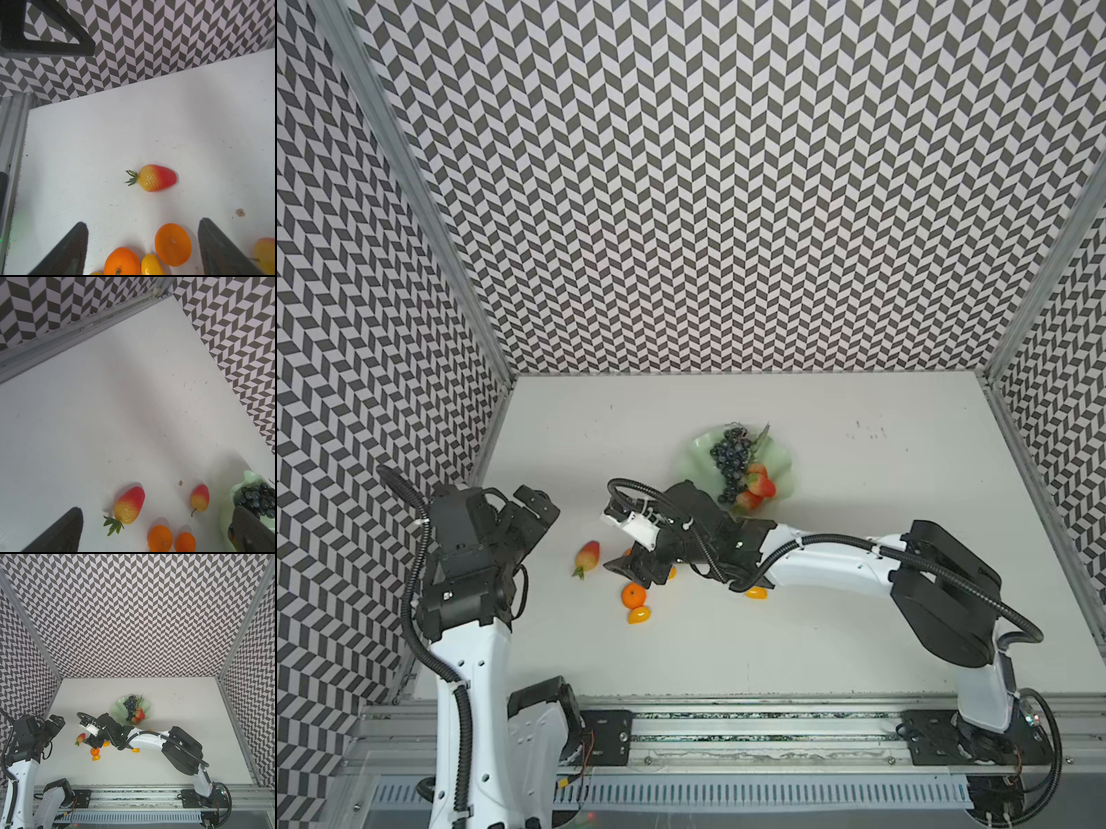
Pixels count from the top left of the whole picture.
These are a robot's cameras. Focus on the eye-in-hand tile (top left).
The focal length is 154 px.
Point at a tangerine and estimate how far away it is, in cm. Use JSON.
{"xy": [173, 244], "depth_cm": 19.3}
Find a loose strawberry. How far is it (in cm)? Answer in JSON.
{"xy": [156, 177], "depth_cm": 23.5}
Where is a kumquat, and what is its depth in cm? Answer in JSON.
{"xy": [151, 266], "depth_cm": 17.9}
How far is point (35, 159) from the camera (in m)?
0.289
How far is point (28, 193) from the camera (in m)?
0.249
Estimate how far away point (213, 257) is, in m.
0.073
